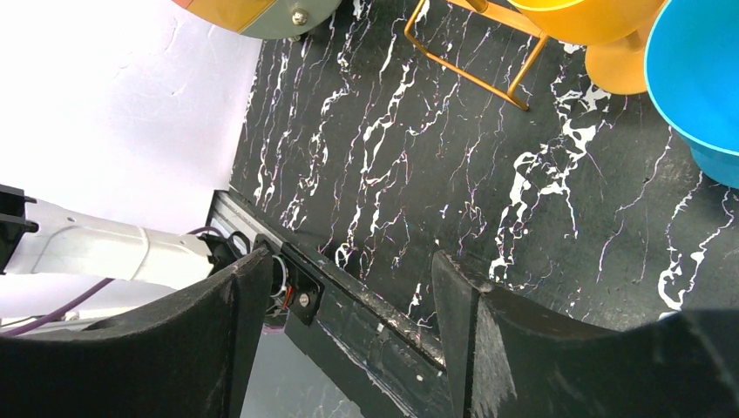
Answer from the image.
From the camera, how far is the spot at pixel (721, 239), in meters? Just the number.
0.258
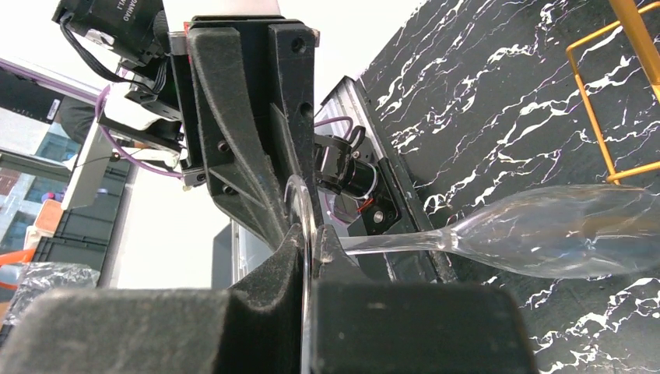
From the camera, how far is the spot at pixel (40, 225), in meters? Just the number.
1.979
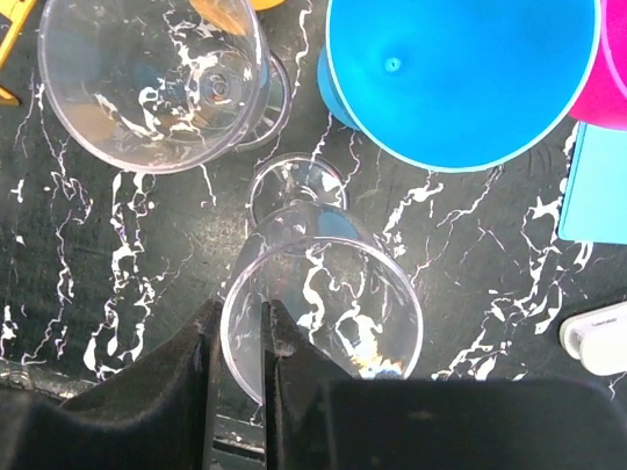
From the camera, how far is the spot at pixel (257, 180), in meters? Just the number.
0.332
